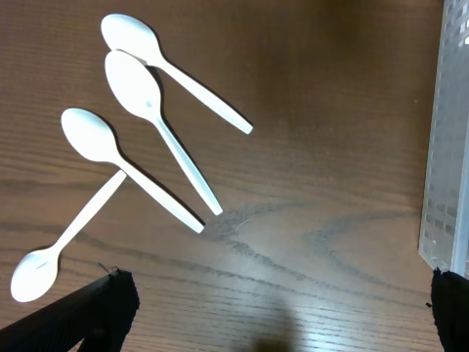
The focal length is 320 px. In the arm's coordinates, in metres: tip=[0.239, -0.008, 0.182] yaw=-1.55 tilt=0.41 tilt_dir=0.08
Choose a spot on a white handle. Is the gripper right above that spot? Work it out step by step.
White handle: at (152, 189)
Where the gripper would land: (283, 204)
Gap right in the image ≈ -0.121 m
Gap up in the image ≈ 0.013 m
Image right, in the arm's axes = (cos(yaw), sin(yaw)) = (cos(-1.55), sin(-1.55)) = (0.021, -1.000)
Image up, in the arm's axes = (-sin(yaw), cos(yaw)) = (1.000, 0.021)
Move = gap right × image right + gap up × image up = -0.121 × (0.021, -1.000) + 0.013 × (1.000, 0.021) = (0.010, 0.121) m
Goal = tip + move = (0.239, -0.008) + (0.010, 0.121) = (0.249, 0.113) m
Length of the move = √(0.010² + 0.121²) = 0.121 m
Lined up (within 0.02 m)? 0.121 ≥ 0.02, so no
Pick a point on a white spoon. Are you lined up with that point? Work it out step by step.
White spoon: at (33, 280)
Where the gripper would land: (283, 204)
Gap right in the image ≈ -0.238 m
Gap up in the image ≈ -0.077 m
Image right, in the arm's axes = (cos(yaw), sin(yaw)) = (cos(-1.55), sin(-1.55)) = (0.021, -1.000)
Image up, in the arm's axes = (-sin(yaw), cos(yaw)) = (1.000, 0.021)
Move = gap right × image right + gap up × image up = -0.238 × (0.021, -1.000) + (-0.077) × (1.000, 0.021) = (-0.082, 0.236) m
Goal = tip + move = (0.239, -0.008) + (-0.082, 0.236) = (0.157, 0.228) m
Length of the move = √((-0.082)² + 0.236²) = 0.250 m
Lined up (within 0.02 m)? 0.250 ≥ 0.02, so no
